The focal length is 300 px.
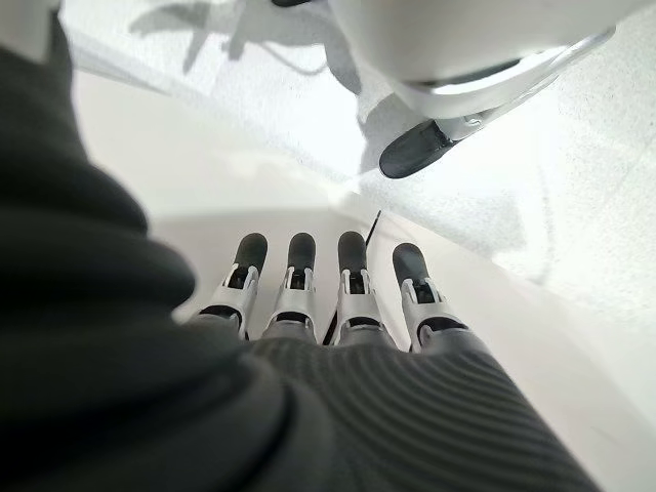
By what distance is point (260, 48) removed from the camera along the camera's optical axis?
0.513 meters

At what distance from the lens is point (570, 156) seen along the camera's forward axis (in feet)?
1.463

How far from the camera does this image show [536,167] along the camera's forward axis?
46.0 cm

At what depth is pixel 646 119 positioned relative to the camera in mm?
409

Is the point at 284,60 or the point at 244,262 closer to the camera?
the point at 244,262

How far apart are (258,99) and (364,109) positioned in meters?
0.184

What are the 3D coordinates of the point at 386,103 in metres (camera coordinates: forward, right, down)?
(0.485, 0.134, -0.234)

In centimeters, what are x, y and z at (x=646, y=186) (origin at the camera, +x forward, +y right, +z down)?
(42.6, 49.4, -9.2)

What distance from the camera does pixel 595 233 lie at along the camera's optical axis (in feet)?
1.497

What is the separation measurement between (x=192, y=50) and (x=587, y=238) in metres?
0.721

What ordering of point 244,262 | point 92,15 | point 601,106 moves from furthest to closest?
point 92,15 → point 601,106 → point 244,262

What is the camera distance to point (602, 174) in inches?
17.31

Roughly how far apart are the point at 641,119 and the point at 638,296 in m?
0.261

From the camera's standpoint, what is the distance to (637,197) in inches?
17.02

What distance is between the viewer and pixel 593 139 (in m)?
0.434

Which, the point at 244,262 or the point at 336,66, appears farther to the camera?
the point at 336,66

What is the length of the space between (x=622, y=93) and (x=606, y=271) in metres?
0.256

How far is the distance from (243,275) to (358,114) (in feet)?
1.510

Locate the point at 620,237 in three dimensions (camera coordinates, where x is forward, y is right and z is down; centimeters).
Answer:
(44.8, 47.4, -1.9)

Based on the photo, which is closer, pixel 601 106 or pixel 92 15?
pixel 601 106

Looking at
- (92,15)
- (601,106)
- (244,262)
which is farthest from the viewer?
(92,15)

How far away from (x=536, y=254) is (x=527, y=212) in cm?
6.9

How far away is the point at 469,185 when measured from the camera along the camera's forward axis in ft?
1.600
